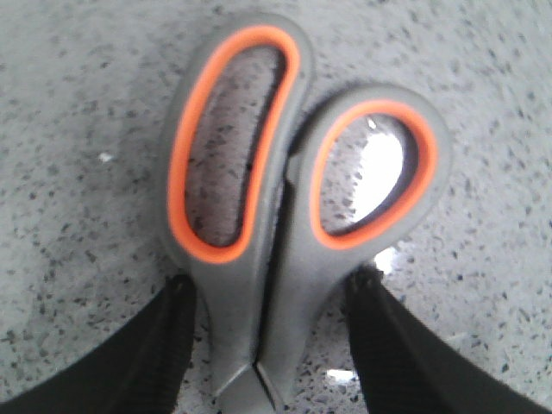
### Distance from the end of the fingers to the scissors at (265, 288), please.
0.3 inches

